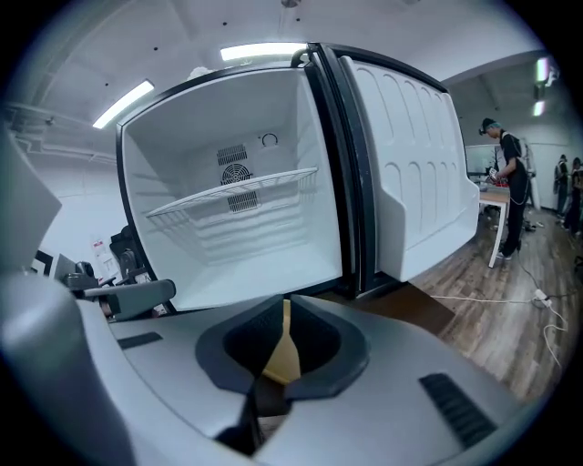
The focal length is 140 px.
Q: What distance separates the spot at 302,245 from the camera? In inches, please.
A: It's about 17.3in away.
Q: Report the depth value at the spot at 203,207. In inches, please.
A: Approximately 15.4in.
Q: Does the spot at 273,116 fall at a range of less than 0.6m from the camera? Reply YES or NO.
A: YES
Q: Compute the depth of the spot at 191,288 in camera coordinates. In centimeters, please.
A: About 29.6cm from the camera.
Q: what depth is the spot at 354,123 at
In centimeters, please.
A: 15.3cm or so.
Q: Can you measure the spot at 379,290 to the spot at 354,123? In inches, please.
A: ~12.7in
